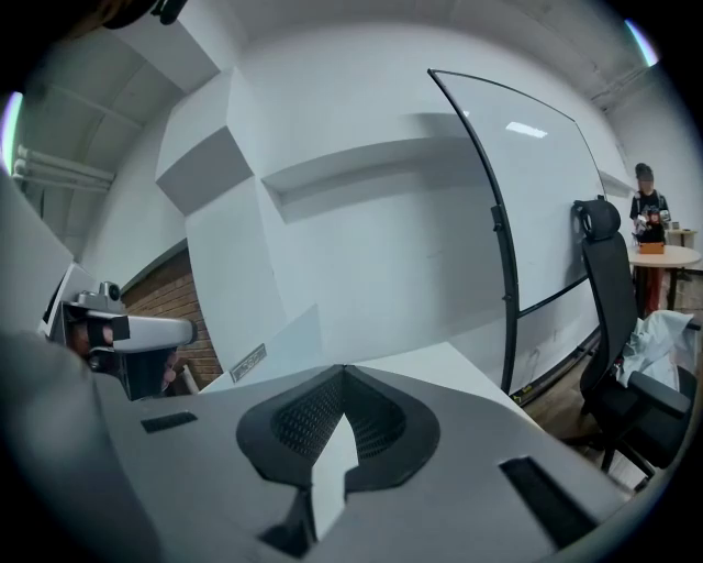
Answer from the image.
What's the range from the camera to the surface at (312, 185)?
66.7 centimetres
How far back from the lens is the surface at (414, 209)?
64.6 centimetres
Please compute the straight-line distance between the surface at (312, 185) and the surface at (282, 269).
40.1 centimetres
